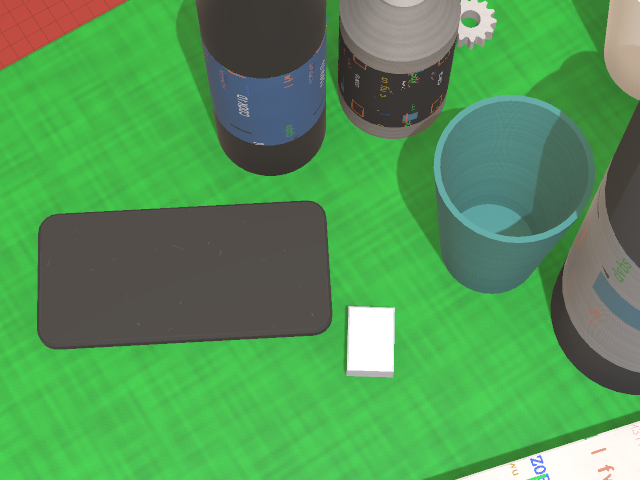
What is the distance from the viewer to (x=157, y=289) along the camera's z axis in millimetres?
743

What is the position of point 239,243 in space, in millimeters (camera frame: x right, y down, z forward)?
(-42, 2, 752)

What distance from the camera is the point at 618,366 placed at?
69.7 cm

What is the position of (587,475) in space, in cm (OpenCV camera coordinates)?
(12.8, 11.2, 68.5)

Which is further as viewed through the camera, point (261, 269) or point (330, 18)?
point (330, 18)

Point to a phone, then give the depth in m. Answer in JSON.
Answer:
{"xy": [183, 275], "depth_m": 0.746}

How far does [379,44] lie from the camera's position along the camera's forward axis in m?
0.69

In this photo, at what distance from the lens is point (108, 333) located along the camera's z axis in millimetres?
735

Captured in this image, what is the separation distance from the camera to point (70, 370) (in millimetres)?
737

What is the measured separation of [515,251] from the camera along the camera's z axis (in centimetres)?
66.3

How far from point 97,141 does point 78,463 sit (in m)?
0.18

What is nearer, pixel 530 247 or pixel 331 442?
pixel 530 247

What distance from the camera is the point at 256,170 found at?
77.0 centimetres

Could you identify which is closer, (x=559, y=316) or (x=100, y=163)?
(x=559, y=316)

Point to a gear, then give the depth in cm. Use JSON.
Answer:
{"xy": [482, 20], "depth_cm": 79.8}

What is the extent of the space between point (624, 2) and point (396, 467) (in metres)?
0.26

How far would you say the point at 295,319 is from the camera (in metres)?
0.74

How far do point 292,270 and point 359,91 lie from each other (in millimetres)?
99

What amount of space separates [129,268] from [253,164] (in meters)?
0.09
